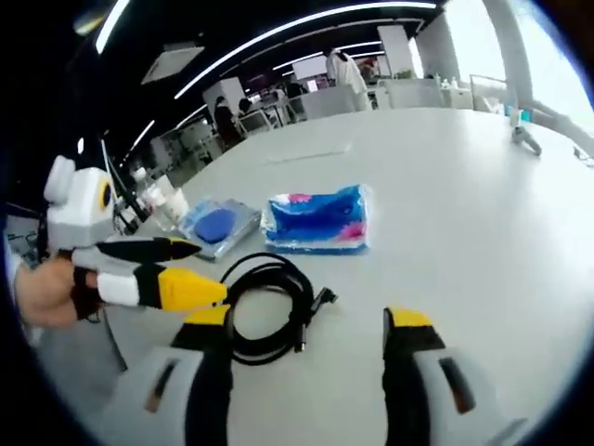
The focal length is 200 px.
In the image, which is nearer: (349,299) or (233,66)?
(349,299)

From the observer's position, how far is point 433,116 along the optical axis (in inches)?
21.42

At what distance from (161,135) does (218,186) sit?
5.59m

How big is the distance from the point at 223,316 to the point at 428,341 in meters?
0.10

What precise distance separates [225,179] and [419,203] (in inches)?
20.78

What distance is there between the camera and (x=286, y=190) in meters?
0.36

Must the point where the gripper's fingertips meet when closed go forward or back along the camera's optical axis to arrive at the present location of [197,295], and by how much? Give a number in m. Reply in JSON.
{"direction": "back", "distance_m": 0.022}

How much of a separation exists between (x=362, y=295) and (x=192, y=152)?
5.52 m

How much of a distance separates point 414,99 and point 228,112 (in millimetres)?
3118

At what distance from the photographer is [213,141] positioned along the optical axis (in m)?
3.63

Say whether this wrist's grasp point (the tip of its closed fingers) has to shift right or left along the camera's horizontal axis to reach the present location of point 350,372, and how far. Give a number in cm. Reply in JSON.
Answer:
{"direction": "right", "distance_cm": 2.3}

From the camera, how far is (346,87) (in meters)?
1.26

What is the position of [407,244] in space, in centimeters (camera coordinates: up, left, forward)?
(-2.2, -10.9, 18.4)

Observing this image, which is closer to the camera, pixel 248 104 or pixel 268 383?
pixel 268 383

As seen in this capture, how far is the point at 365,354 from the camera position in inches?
4.66

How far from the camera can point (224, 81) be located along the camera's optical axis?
158.03 inches

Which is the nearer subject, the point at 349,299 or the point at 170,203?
the point at 349,299

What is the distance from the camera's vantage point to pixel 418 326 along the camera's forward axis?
69mm

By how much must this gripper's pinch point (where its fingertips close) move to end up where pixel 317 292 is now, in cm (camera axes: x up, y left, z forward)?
(-1.0, -0.2, 4.9)

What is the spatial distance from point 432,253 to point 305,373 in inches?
6.37

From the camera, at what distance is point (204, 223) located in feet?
1.12

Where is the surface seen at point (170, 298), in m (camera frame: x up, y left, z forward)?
(-0.048, 0.087, 0.097)

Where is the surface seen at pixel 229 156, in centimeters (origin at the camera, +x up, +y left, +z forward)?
(33.2, 36.7, 86.5)

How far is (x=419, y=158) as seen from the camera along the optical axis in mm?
318

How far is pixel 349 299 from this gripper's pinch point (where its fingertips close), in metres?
0.05

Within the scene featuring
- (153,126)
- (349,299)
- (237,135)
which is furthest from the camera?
(153,126)

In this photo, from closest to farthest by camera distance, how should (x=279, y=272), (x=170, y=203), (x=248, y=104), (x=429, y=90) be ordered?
(x=279, y=272)
(x=170, y=203)
(x=429, y=90)
(x=248, y=104)
